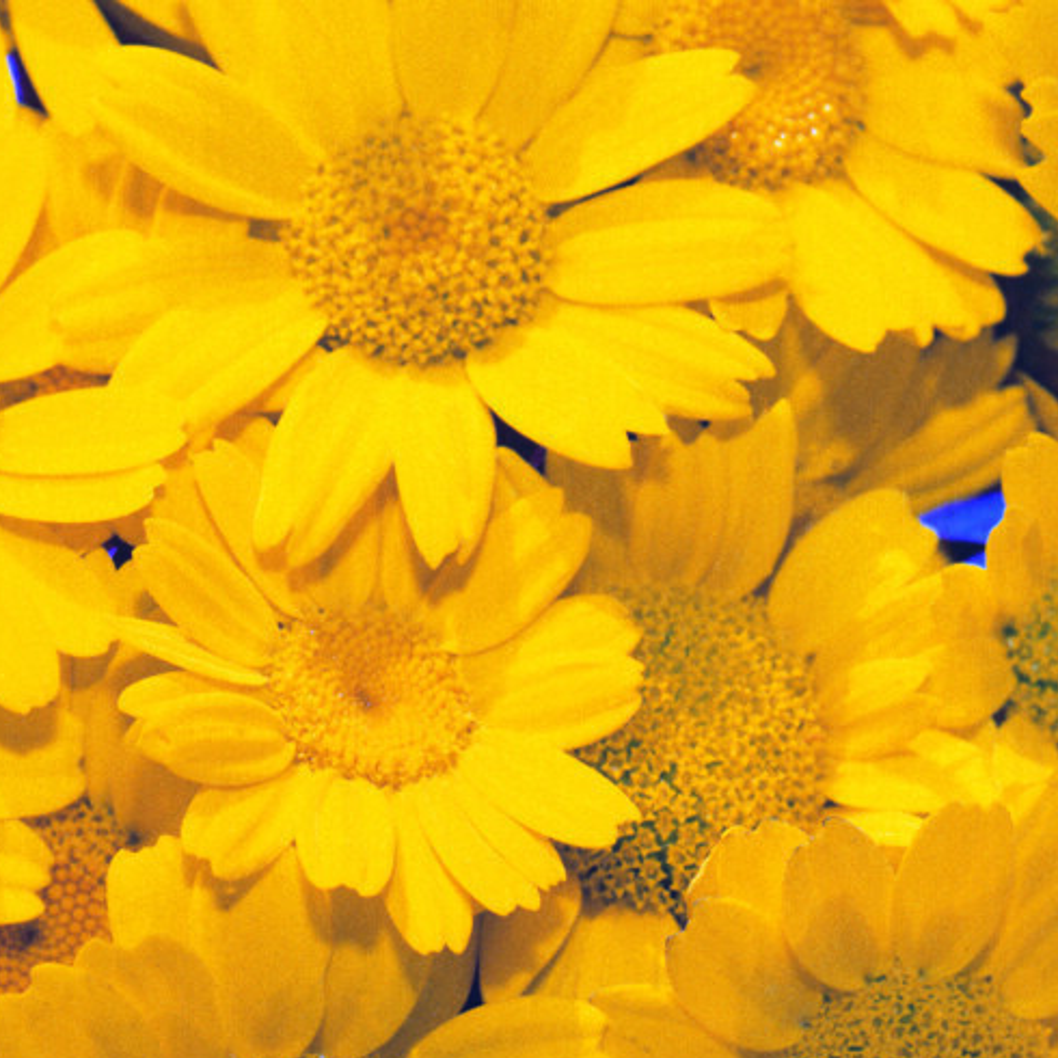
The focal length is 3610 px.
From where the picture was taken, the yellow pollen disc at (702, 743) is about 175 mm away.
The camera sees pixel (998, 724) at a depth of 182 mm.
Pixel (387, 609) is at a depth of 173 mm.
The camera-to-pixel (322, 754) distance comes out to 170 mm.
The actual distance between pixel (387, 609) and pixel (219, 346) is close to 15 mm.
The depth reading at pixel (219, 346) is 170 mm.
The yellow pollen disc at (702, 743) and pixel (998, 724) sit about 17 mm from each other.
